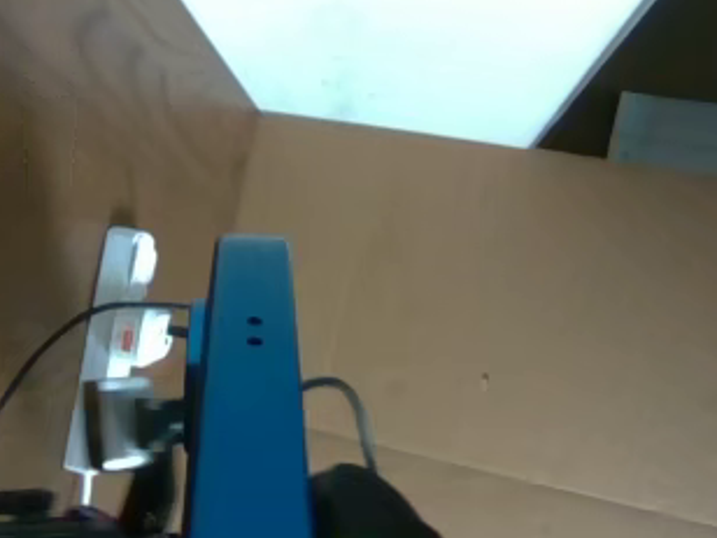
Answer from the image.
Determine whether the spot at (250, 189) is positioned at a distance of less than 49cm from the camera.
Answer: no
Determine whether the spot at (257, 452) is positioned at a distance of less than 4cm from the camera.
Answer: no
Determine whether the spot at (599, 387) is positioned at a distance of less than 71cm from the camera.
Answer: no
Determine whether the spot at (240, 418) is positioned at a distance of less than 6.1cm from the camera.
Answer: no
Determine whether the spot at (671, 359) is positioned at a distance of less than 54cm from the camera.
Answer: no
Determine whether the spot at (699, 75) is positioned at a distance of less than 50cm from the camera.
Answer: no
